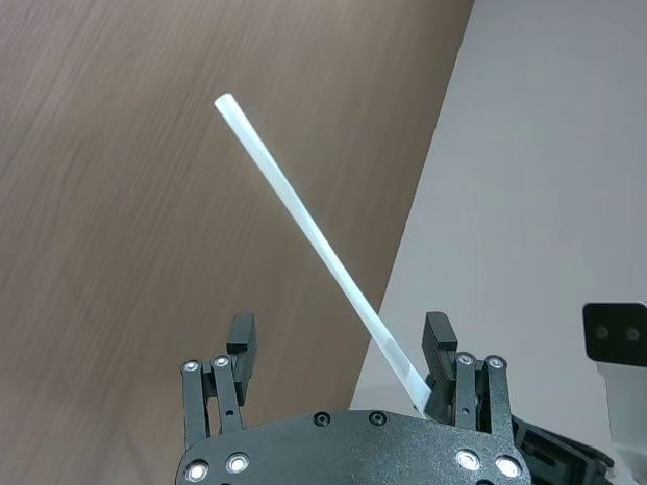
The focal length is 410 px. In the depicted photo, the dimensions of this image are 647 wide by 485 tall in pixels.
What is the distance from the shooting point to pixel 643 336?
0.823ft

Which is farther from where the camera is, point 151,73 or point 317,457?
point 151,73

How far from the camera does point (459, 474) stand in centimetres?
10.2

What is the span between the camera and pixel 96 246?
0.354m

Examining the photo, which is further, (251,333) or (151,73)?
(151,73)

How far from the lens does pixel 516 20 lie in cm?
87.3

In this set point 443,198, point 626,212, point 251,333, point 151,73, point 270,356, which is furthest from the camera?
point 443,198

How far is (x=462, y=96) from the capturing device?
35.18 inches

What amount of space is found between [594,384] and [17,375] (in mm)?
753

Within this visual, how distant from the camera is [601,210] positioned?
2.278 ft

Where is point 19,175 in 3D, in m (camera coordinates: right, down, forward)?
(-0.221, -0.049, 0.296)

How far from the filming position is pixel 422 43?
2.576 feet

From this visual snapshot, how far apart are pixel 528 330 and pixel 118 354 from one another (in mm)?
638

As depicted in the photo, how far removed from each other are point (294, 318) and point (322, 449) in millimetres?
521

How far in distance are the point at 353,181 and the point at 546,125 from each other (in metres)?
0.411

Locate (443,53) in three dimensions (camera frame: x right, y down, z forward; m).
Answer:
(0.257, -0.405, 0.873)

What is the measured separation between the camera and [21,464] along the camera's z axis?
0.337 meters

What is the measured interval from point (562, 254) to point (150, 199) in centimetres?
66.7

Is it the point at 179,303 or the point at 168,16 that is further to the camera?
the point at 179,303

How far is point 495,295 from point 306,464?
2.384ft

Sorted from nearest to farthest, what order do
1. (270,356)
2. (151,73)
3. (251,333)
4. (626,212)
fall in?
(251,333) → (151,73) → (270,356) → (626,212)

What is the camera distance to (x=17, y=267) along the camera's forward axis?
0.307 meters

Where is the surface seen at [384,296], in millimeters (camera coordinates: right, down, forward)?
(130, 113, 864)
